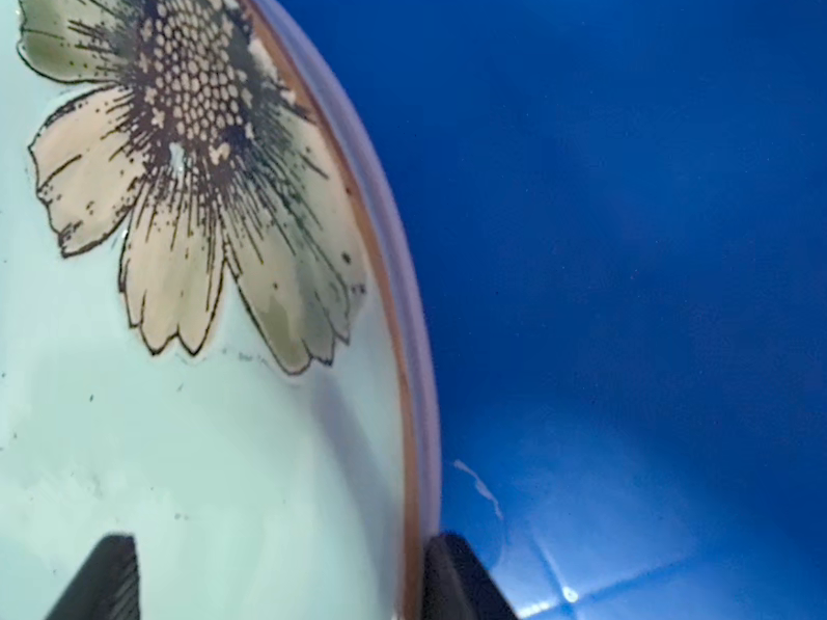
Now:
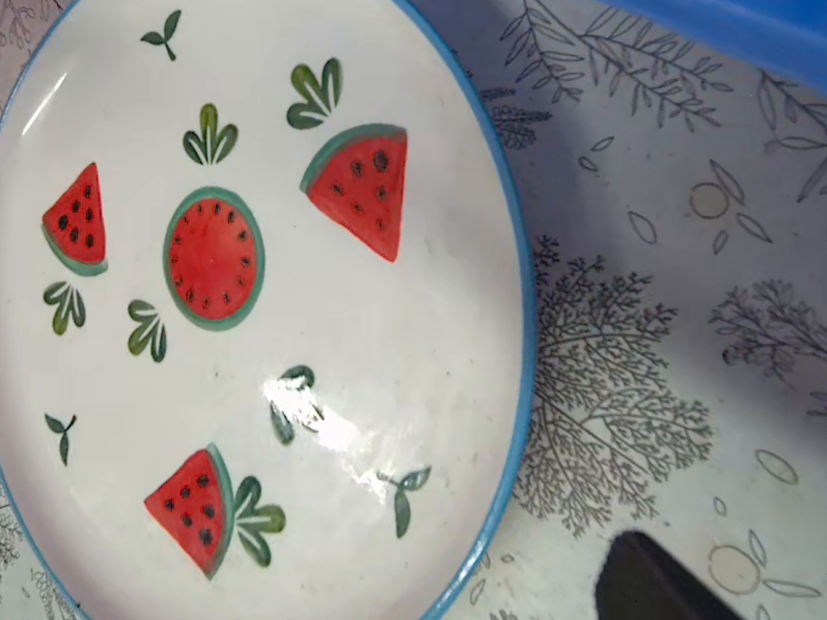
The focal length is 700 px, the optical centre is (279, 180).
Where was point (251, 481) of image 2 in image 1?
out of view
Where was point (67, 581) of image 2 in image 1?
out of view
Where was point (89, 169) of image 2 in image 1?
out of view
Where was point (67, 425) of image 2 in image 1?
out of view
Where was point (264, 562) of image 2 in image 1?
out of view
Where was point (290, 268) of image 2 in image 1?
out of view
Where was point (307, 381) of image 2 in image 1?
out of view
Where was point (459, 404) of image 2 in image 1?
out of view
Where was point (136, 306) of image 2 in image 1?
out of view
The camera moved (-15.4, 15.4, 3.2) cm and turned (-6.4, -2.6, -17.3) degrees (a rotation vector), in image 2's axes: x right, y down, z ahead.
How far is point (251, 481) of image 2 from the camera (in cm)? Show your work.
Match in image 1: out of view, so can't triangulate
Depth ≈ 20.6 cm
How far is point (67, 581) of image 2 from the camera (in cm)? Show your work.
Match in image 1: out of view, so can't triangulate
Depth ≈ 23.0 cm
